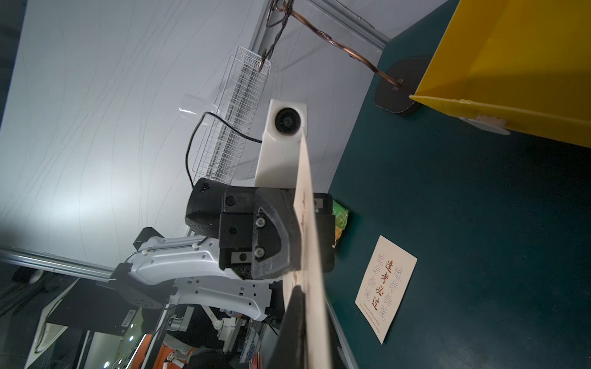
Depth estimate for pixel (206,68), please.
62.7 centimetres
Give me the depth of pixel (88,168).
62.1 centimetres
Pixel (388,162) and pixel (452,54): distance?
21.4 centimetres
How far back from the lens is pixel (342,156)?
71.0 centimetres
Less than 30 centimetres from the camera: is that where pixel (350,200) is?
no
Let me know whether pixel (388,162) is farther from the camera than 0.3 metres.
yes
